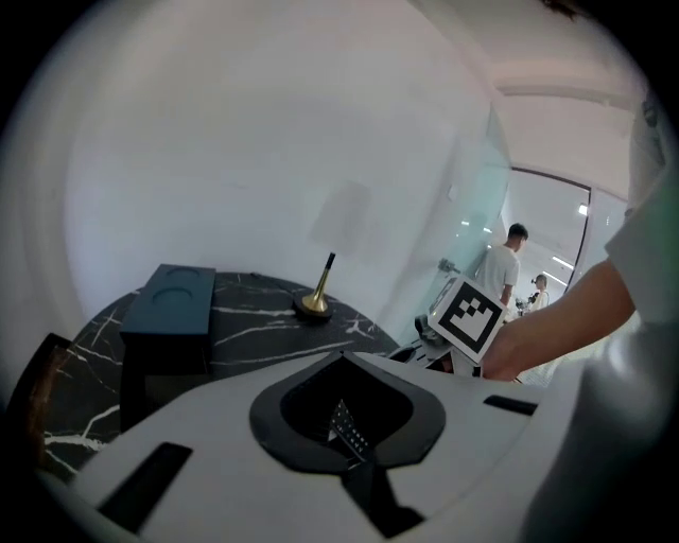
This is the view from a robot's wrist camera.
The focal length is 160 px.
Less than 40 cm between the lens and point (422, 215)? No.
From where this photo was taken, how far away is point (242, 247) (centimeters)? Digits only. 51.0
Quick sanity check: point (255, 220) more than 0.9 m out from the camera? No.
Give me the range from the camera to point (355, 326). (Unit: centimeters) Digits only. 49.9
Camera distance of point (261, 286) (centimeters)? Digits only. 50.4
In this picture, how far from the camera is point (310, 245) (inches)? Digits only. 24.4
